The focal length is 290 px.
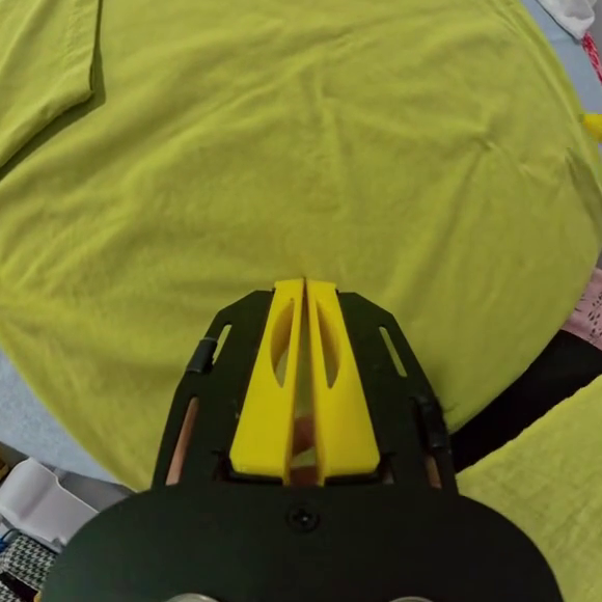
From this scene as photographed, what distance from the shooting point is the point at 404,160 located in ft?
0.696

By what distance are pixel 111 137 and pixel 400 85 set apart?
0.766ft

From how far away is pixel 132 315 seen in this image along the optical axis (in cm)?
18.3

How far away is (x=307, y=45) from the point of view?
17.7 centimetres

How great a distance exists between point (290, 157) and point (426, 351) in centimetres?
19.9

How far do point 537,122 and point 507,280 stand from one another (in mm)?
209

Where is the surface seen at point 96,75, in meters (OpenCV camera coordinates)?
(-0.155, -0.166, 0.143)

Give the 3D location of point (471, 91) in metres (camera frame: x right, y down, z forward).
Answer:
(0.173, -0.210, 0.216)

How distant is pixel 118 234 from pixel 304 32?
0.213 meters

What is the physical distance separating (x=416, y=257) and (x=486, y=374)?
165 mm

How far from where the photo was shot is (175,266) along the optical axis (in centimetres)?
18.5

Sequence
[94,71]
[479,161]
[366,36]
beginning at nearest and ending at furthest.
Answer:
[94,71], [366,36], [479,161]

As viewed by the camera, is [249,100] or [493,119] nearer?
[249,100]

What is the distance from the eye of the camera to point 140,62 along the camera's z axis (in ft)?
0.493

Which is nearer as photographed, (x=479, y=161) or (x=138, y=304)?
(x=138, y=304)

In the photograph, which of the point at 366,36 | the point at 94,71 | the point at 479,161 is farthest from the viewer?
the point at 479,161

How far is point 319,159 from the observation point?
196mm

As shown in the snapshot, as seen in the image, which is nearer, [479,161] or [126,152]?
[126,152]

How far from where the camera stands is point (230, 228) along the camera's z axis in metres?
0.190

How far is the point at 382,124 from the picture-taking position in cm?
20.3

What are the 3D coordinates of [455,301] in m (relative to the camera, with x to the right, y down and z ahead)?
(0.142, 0.001, 0.246)

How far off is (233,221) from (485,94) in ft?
0.949

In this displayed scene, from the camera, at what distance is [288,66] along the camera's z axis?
7.01 inches
